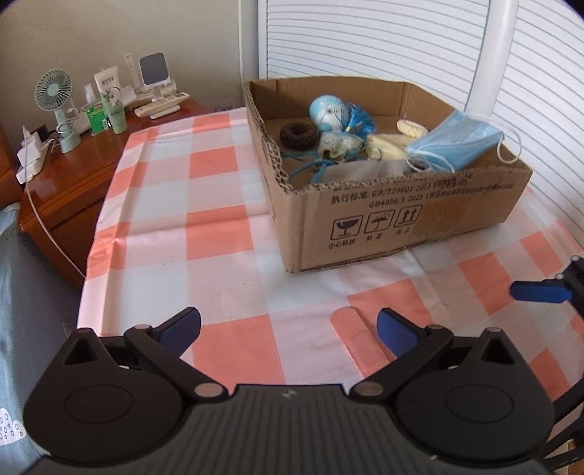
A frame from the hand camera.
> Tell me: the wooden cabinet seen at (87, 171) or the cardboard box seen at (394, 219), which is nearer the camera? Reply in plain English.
Comparing how far the wooden cabinet seen at (87, 171) and the cardboard box seen at (394, 219) are from the camera, the nearer is the cardboard box.
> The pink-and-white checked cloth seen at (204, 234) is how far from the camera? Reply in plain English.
The pink-and-white checked cloth seen at (204, 234) sits 22.2 centimetres from the camera.
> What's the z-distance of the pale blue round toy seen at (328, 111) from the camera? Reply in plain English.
The camera sees the pale blue round toy seen at (328, 111) at a depth of 27.9 centimetres.
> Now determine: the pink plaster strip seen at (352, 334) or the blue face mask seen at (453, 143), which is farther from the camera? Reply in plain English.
For the pink plaster strip seen at (352, 334) versus the blue face mask seen at (453, 143), the deeper object is the blue face mask.
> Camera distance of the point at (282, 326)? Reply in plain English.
The camera depth at the point at (282, 326) is 17.5 centimetres.
